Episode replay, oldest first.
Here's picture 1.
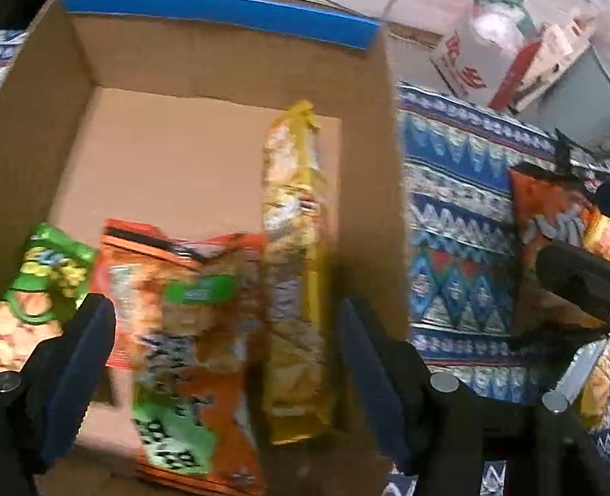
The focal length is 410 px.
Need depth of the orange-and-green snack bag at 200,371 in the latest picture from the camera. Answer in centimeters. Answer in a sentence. Measured from the camera, the orange-and-green snack bag at 200,371 in the latest picture is 19.2 centimetres away.
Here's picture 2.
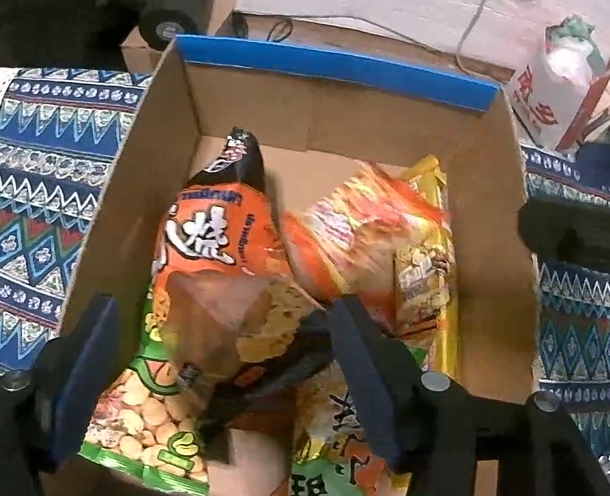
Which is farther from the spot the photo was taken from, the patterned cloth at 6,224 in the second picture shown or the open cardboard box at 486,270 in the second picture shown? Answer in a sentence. Seen from the camera, of the patterned cloth at 6,224 in the second picture shown and the open cardboard box at 486,270 in the second picture shown the further one is the patterned cloth.
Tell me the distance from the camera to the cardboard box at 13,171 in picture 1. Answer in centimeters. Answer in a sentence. Measured from the camera, the cardboard box at 13,171 in picture 1 is 20.1 centimetres away.
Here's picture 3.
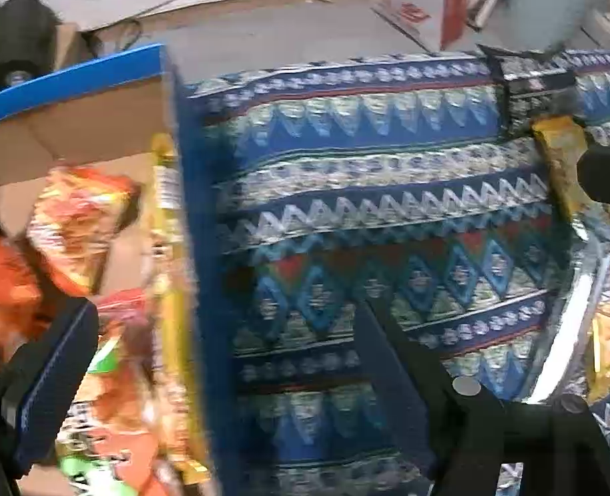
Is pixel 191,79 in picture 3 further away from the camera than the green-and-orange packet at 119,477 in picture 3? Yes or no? yes
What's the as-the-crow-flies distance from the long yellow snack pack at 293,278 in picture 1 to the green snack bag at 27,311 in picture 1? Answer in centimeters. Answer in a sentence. The distance of the long yellow snack pack at 293,278 in picture 1 from the green snack bag at 27,311 in picture 1 is about 15.3 centimetres.
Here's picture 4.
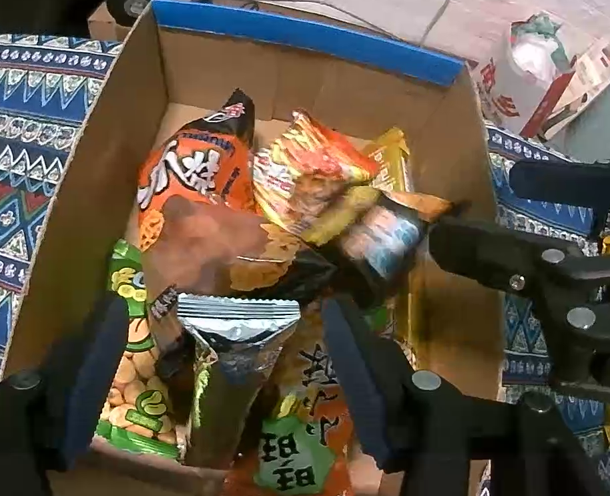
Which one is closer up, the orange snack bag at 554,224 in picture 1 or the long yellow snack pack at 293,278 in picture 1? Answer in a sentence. Checking the orange snack bag at 554,224 in picture 1 against the long yellow snack pack at 293,278 in picture 1, the one with less depth is the long yellow snack pack.
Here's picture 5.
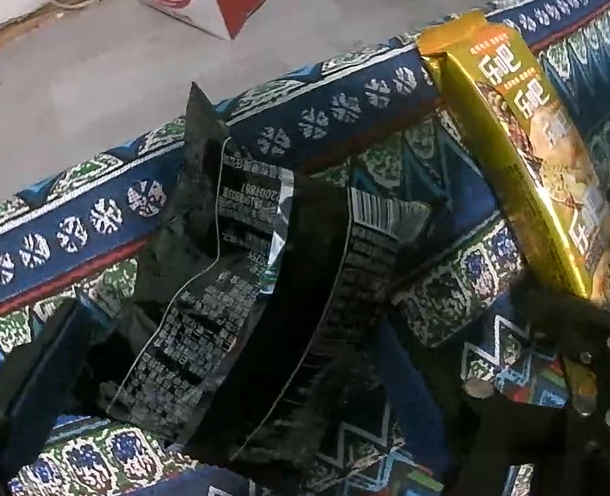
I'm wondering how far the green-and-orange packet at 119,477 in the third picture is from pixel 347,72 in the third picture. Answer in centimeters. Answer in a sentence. Pixel 347,72 in the third picture and the green-and-orange packet at 119,477 in the third picture sit about 32.4 centimetres from each other.
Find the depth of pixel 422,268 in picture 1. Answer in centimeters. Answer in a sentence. Along the camera's viewing axis, pixel 422,268 in picture 1 is 29.4 centimetres out.
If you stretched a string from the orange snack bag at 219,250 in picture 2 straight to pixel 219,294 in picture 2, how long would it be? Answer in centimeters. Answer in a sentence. The segment joining the orange snack bag at 219,250 in picture 2 and pixel 219,294 in picture 2 has a length of 4.6 centimetres.
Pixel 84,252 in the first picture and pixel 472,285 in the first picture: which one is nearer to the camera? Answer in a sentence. Weighing pixel 84,252 in the first picture against pixel 472,285 in the first picture for camera distance, the nearer is pixel 84,252 in the first picture.
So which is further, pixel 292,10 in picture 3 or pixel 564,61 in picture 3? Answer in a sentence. Of pixel 292,10 in picture 3 and pixel 564,61 in picture 3, the more remote from the camera is pixel 292,10 in picture 3.
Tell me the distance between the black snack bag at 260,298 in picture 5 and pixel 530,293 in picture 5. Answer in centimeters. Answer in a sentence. distance from the black snack bag at 260,298 in picture 5 to pixel 530,293 in picture 5 is roughly 12.3 centimetres
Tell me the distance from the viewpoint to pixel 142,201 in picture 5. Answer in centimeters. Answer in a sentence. From where the picture was taken, pixel 142,201 in picture 5 is about 11.9 centimetres away.
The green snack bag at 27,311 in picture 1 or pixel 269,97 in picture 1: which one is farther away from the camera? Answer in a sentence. Between the green snack bag at 27,311 in picture 1 and pixel 269,97 in picture 1, the one lying at greater depth is pixel 269,97 in picture 1.
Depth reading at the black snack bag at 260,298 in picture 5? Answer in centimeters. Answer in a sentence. Along the camera's viewing axis, the black snack bag at 260,298 in picture 5 is 8.8 centimetres out.
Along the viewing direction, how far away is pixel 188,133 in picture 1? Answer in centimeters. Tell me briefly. The depth at pixel 188,133 in picture 1 is 30.4 centimetres.
